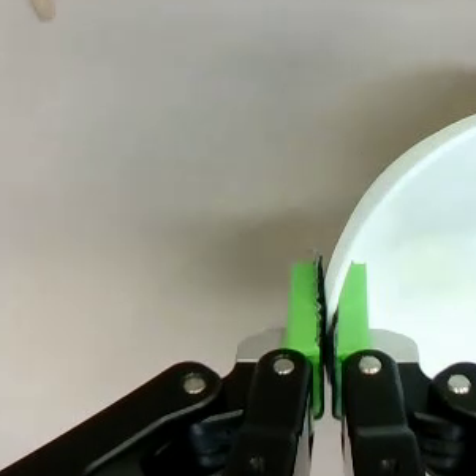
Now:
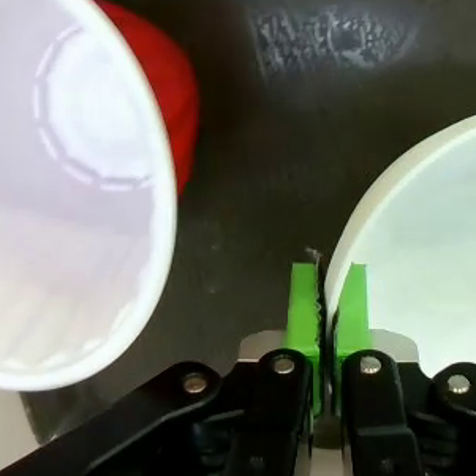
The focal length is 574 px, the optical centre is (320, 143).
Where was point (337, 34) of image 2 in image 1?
out of view
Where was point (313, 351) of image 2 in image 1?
on the gripper
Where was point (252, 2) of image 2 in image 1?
out of view
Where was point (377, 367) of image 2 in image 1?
on the gripper
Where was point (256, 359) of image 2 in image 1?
on the gripper
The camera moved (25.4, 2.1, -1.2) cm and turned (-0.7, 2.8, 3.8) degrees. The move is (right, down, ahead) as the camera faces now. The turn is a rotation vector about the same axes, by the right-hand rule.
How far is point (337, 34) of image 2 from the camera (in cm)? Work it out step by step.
Match in image 1: out of view, so can't triangulate
Depth by eye ≈ 20.3 cm
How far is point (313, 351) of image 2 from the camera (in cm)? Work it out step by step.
Match in image 1: it moves with the camera, so can't triangulate
Depth by eye ≈ 10.9 cm
